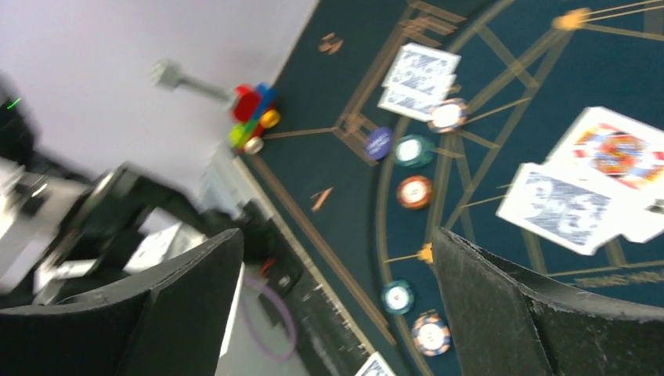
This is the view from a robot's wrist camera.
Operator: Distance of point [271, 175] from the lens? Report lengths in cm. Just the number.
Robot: 64.7
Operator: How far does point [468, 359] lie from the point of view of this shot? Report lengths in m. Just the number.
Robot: 0.107
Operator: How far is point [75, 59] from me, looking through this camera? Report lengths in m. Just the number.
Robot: 0.535
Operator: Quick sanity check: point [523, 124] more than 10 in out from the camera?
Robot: yes
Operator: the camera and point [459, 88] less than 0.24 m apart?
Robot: no
